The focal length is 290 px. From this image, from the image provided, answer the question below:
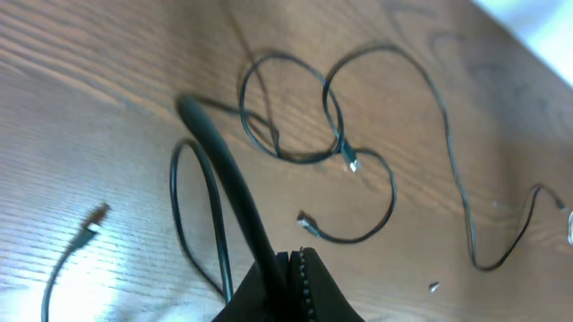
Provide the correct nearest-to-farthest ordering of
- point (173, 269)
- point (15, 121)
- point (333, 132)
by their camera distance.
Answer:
point (15, 121)
point (173, 269)
point (333, 132)

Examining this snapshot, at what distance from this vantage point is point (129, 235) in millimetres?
290

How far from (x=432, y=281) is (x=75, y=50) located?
57.6cm

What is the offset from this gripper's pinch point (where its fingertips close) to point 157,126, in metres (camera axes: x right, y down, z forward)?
(-0.132, -0.069, 0.198)

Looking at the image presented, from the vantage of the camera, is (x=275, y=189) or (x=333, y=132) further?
(x=333, y=132)

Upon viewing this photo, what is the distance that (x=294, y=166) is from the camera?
1.184 feet

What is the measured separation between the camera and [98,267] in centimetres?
28.1

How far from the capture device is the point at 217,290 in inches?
13.08

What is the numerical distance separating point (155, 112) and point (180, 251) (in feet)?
0.490

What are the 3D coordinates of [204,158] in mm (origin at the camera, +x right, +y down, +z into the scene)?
(-91, -3, 316)

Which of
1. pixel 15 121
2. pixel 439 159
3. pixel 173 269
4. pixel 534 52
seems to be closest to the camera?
pixel 15 121

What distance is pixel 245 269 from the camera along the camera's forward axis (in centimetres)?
34.5

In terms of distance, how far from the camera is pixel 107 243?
0.283m

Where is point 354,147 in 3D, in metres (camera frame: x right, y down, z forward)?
(0.089, -0.020, 0.397)

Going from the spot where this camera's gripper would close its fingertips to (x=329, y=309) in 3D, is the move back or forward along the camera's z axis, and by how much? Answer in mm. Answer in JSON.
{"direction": "back", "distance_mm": 36}

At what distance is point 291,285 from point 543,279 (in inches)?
32.58

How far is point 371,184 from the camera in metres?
0.414

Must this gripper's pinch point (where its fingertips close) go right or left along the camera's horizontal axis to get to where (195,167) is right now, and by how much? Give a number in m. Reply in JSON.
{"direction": "left", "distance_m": 0.099}

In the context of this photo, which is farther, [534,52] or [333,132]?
[534,52]

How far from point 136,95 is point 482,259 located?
62.2cm

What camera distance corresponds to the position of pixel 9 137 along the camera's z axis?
24.6 centimetres

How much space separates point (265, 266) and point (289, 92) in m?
0.297

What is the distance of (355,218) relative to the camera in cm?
40.7

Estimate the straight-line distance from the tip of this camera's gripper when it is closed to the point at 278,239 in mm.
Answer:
272

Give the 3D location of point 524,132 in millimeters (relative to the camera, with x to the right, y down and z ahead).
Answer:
(462, -56, 564)

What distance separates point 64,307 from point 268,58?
1.067ft

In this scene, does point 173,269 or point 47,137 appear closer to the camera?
point 47,137
